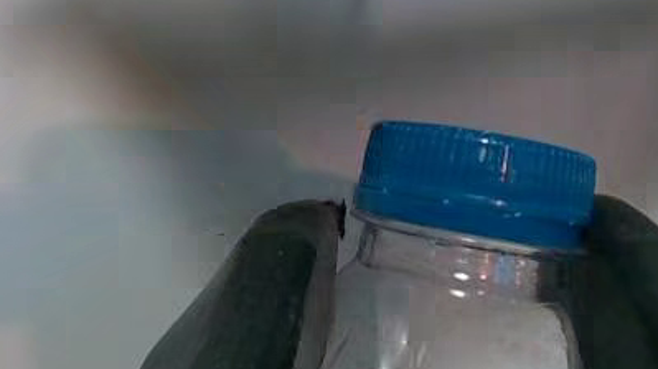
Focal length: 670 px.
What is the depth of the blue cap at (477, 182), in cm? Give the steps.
Physical span ≈ 3.1 cm
Edge pixels: (364, 162), (593, 203)
Span in the image = √((593 − 364)² + (203 − 162)²) = 233 px
Depth = focal length × physical span / span in the image = 670 × 3.1 / 233 = 8.9 cm
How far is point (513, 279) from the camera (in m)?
0.087
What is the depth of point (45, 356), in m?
0.161
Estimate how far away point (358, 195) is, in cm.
9.3
